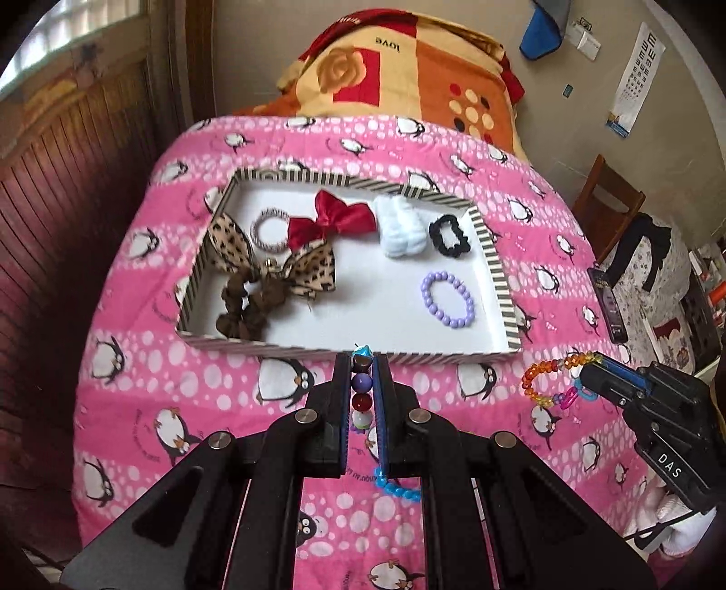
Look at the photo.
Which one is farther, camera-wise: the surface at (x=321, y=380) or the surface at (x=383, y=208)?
the surface at (x=383, y=208)

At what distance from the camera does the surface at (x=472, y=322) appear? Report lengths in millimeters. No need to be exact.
~300 millimeters

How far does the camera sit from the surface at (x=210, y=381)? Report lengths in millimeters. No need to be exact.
~218 millimeters

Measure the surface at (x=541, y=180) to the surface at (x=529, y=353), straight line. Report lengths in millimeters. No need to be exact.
~442 millimeters

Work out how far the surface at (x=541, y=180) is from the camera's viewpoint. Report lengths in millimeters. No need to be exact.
~499 millimeters

